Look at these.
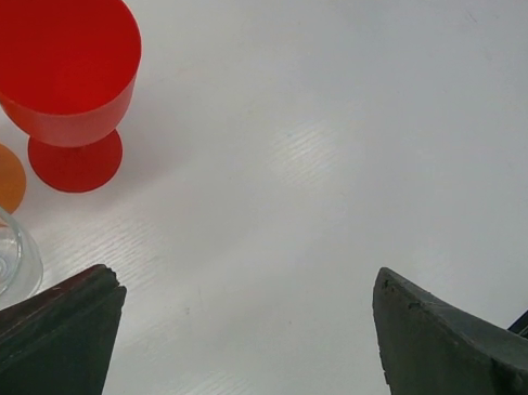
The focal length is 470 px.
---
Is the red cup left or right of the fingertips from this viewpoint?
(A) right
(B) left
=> B
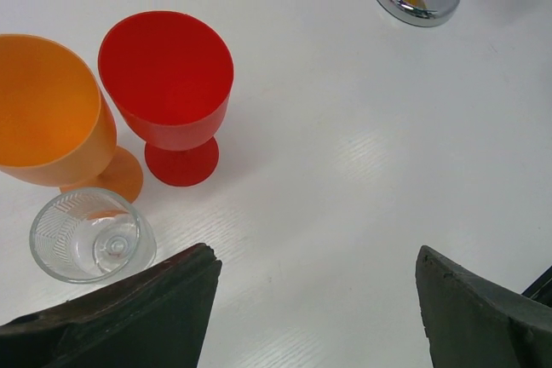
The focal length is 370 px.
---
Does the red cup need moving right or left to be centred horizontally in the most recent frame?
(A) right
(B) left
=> A
